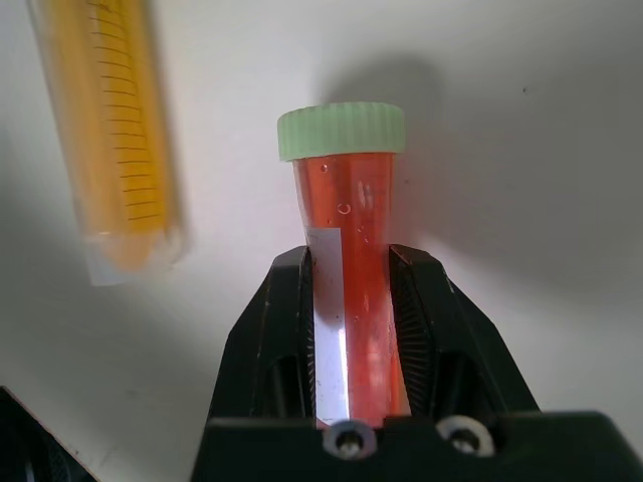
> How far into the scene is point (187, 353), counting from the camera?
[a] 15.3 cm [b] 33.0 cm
a
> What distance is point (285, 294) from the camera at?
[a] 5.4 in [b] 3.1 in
b
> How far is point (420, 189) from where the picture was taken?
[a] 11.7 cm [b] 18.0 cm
a
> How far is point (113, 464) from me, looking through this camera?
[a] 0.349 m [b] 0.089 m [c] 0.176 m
c
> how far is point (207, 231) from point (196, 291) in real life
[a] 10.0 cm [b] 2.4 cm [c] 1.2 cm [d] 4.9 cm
b
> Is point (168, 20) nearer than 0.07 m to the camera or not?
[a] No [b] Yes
a
